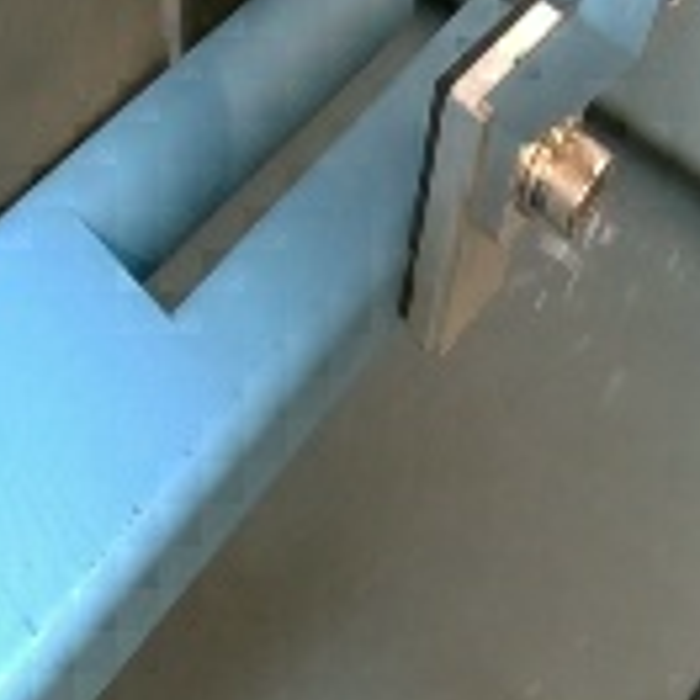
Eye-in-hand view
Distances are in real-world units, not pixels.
Measure point (294, 87) to point (479, 368), straight line. Tell me briefly.
=> roughly 0.109m
Measure point (135, 156) to point (320, 60), straight line. Tell me briefly.
=> roughly 0.040m
Measure point (108, 548) to point (204, 575), straight line. Tell me briefly.
=> roughly 0.108m
Estimate how far from the lens point (389, 315) is. Tell me briefly.
=> 0.137m.
What's the camera depth reading for point (135, 156)? Tell me briefly.
=> 0.134m or so.
Which object lies further away from the lens, point (294, 87) or point (108, 548)? Answer in a sentence.
=> Point (294, 87) is deeper.
Along the viewing direction, how far away is point (204, 575)? Answer in a sentence.
=> It's roughly 0.209m from the lens.
What's farther from the viewpoint: point (479, 368) or point (320, 60)? Answer in a sentence.
=> Point (479, 368) is the farther one.
